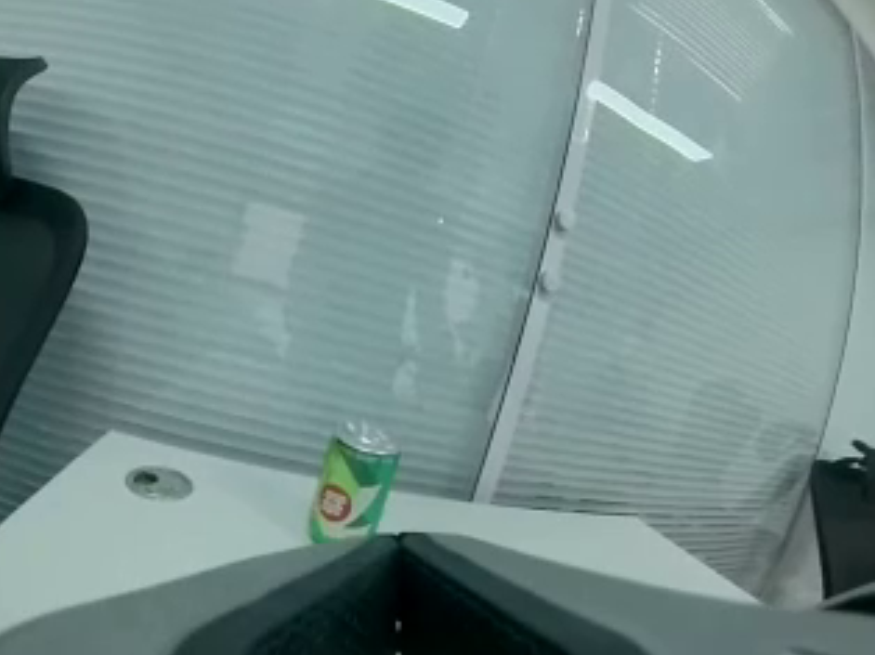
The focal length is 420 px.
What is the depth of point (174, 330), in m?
0.503
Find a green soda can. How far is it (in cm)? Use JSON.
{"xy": [360, 458], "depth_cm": 34.6}
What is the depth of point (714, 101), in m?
0.661
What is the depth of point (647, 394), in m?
0.687
